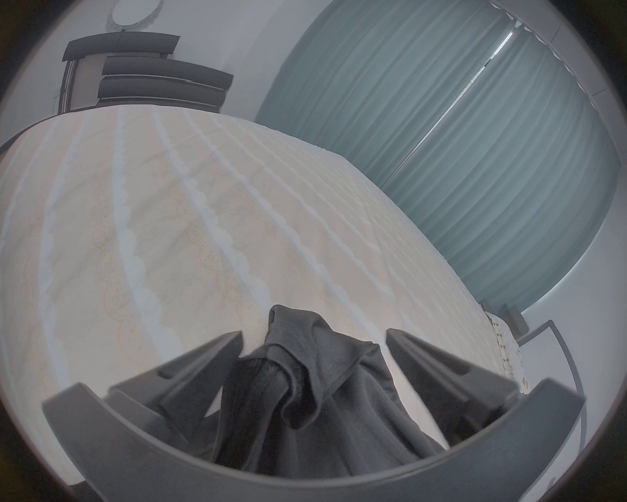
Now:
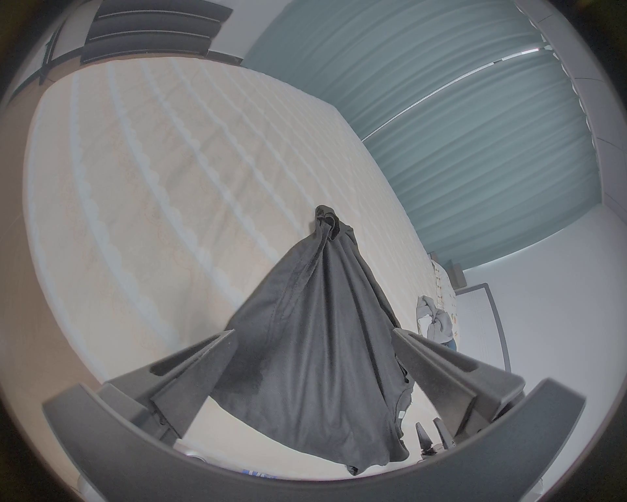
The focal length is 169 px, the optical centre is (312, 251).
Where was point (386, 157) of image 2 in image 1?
[411, 201]
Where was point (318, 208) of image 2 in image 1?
[273, 314]
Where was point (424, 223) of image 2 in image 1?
[469, 267]
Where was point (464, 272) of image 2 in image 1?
[523, 314]
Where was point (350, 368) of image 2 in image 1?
out of view
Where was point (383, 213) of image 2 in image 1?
[426, 274]
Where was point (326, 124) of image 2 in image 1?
[329, 167]
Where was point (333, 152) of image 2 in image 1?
[337, 195]
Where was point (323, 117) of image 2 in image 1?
[326, 161]
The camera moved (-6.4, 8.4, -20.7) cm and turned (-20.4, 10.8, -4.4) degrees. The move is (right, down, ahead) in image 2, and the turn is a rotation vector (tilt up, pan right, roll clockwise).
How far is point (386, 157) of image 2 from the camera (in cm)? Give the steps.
Same point in image 1: (411, 201)
Lens distortion: too large to triangulate
Estimated depth: about 126.5 cm
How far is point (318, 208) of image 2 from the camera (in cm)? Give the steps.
Same point in image 1: (273, 314)
Lens distortion: small
Without the rotation = (273, 314) rotated by (20.4, -10.8, 4.4) degrees = (238, 249)
Shift in x = 238 - 318 = -80 px
Pixels from centre = 238 - 312 = -74 px
Depth = (focal length * move right - pixels from centre * move ahead) / shift = (169 * (-6.4) - (-74) * (-20.7)) / (-80) = (-1081.6 - 1531.8) / (-80) = -2613.4 / (-80) = 32.7 cm
